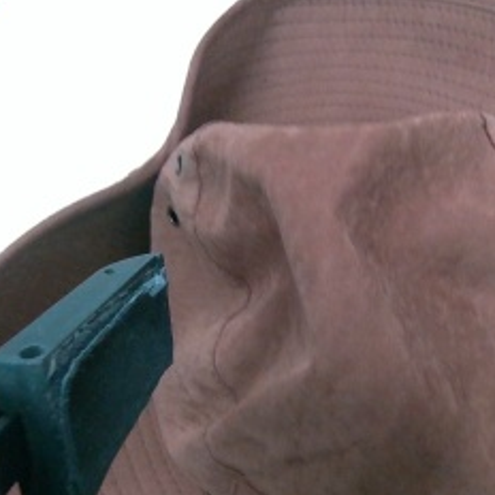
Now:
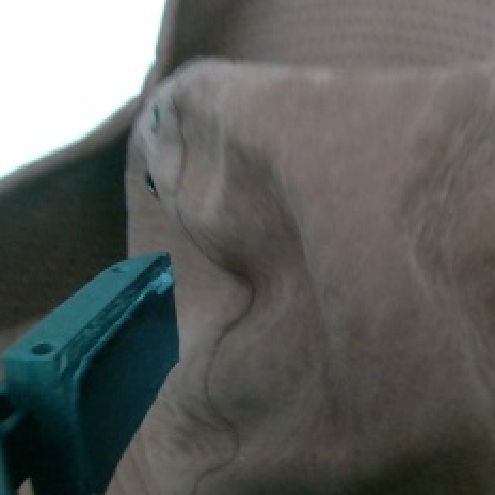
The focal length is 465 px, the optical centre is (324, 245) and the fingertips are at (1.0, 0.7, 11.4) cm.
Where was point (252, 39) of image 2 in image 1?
[250, 107]
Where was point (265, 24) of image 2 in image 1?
[260, 96]
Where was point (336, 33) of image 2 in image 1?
[316, 101]
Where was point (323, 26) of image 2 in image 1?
[306, 96]
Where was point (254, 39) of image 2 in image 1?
[252, 107]
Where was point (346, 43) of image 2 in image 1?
[325, 109]
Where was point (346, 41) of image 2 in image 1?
[325, 107]
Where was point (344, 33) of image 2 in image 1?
[323, 101]
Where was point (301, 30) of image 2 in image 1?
[289, 100]
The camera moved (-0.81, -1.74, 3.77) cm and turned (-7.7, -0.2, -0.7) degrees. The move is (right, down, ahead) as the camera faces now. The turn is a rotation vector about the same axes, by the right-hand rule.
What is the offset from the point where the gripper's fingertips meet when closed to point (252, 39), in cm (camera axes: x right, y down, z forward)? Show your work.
In image 1: (250, 107)
Lens distortion: small
Without the rotation = (250, 107) rotated by (7.7, 0.2, 0.7) degrees = (250, 35)
Parallax in y = 35 - 39 = -4 px, too small to triangulate
Estimated depth: about 18.2 cm
Right of the camera = (x - centre x) * depth / focal length = (252 - 324) * 18.2 / 465 = -2.8 cm
Down from the camera = (y - centre y) * depth / focal length = (39 - 245) * 18.2 / 465 = -8.1 cm
Offset = (right, down, depth) - fingertips = (-2.8, -8.1, 18.2) - (1.0, 0.7, 11.4) = (-3.8, -8.8, 6.8) cm
Between the fingers? no
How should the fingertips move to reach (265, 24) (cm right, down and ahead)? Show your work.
In image 1: (260, 96)
Lens distortion: small
Without the rotation = (260, 96) rotated by (7.7, 0.2, 0.7) degrees = (261, 23)
Parallax in x = 261 - 265 = -4 px, too small to triangulate
Estimated depth: about 18.1 cm
Right of the camera = (x - centre x) * depth / focal length = (265 - 324) * 18.1 / 465 = -2.3 cm
Down from the camera = (y - centre y) * depth / focal length = (24 - 245) * 18.1 / 465 = -8.6 cm
Offset = (right, down, depth) - fingertips = (-2.3, -8.6, 18.1) - (1.0, 0.7, 11.4) = (-3.3, -9.3, 6.7) cm
Between the fingers? no
